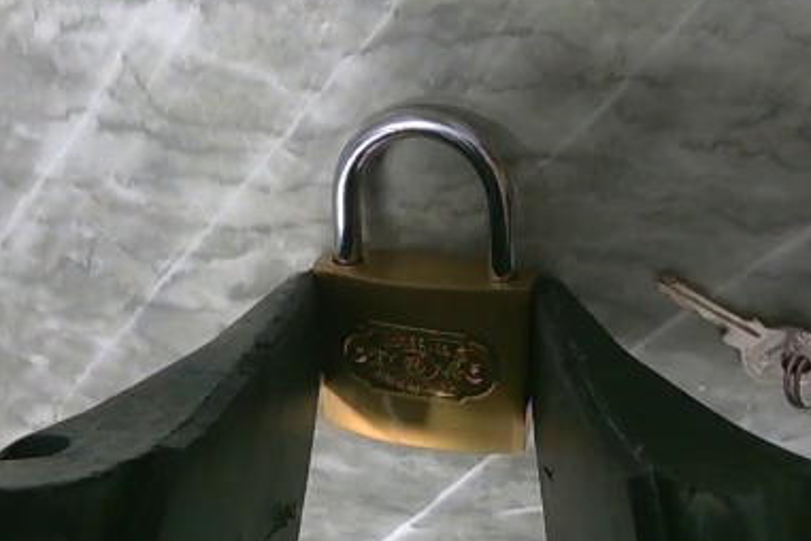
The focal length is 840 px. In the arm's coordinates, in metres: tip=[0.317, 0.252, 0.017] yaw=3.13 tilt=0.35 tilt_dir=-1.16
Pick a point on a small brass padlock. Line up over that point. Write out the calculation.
Small brass padlock: at (422, 358)
Spot straight below the gripper: (425, 291)
Offset right in the picture ≈ 0.002 m
Offset up in the picture ≈ -0.003 m
Picture right, in the arm's axes = (cos(yaw), sin(yaw)) = (cos(3.13), sin(3.13)) = (-1.000, 0.012)
Picture up, in the arm's axes = (-sin(yaw), cos(yaw)) = (-0.012, -1.000)
Move = offset right * picture right + offset up * picture up = 0.002 * (-1.000, 0.012) + (-0.003) * (-0.012, -1.000) = (-0.002, 0.003) m
New position = tip + move = (0.317, 0.252) + (-0.002, 0.003) = (0.315, 0.255) m
Distance to move = sqrt((-0.002)^2 + 0.003^2) = 0.004 m
Lined up before moving (within 0.02 m)? 0.004 < 0.02, so yes
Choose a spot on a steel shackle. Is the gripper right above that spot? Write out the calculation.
Steel shackle: at (422, 124)
Spot straight below the gripper: (425, 291)
Offset right in the picture ≈ 0.001 m
Offset up in the picture ≈ 0.033 m
Picture right, in the arm's axes = (cos(yaw), sin(yaw)) = (cos(3.13), sin(3.13)) = (-1.000, 0.012)
Picture up, in the arm's axes = (-sin(yaw), cos(yaw)) = (-0.012, -1.000)
Move = offset right * picture right + offset up * picture up = 0.001 * (-1.000, 0.012) + 0.033 * (-0.012, -1.000) = (-0.001, -0.033) m
New position = tip + move = (0.317, 0.252) + (-0.001, -0.033) = (0.316, 0.219) m
Distance to move = sqrt((-0.001)^2 + (-0.033)^2) = 0.033 m
Lined up (within 0.02 m)? 0.033 >= 0.02, so no
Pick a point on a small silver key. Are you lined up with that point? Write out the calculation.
Small silver key: at (758, 339)
Spot straight below the gripper: (425, 291)
Offset right in the picture ≈ 0.059 m
Offset up in the picture ≈ -0.007 m
Picture right, in the arm's axes = (cos(yaw), sin(yaw)) = (cos(3.13), sin(3.13)) = (-1.000, 0.012)
Picture up, in the arm's axes = (-sin(yaw), cos(yaw)) = (-0.012, -1.000)
Move = offset right * picture right + offset up * picture up = 0.059 * (-1.000, 0.012) + (-0.007) * (-0.012, -1.000) = (-0.059, 0.008) m
New position = tip + move = (0.317, 0.252) + (-0.059, 0.008) = (0.258, 0.260) m
Distance to move = sqrt((-0.059)^2 + 0.008^2) = 0.060 m
Lined up (within 0.02 m)? 0.060 >= 0.02, so no
